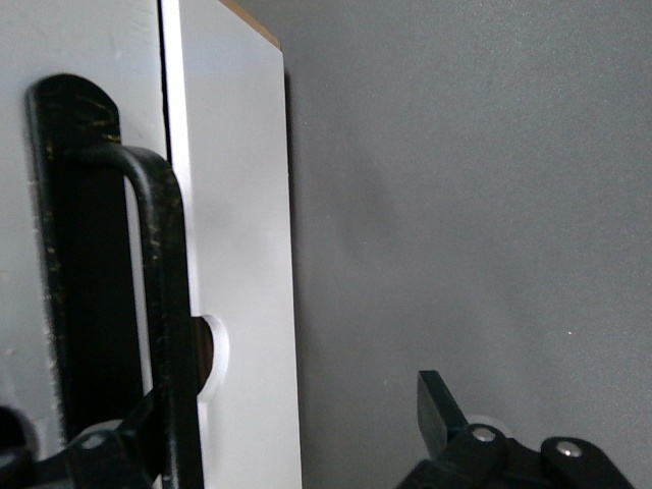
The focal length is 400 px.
The arm brings its fingertips to the black bar handle at pixel column 163, row 306 by translating the gripper 37mm left, 50mm up and 46mm back.
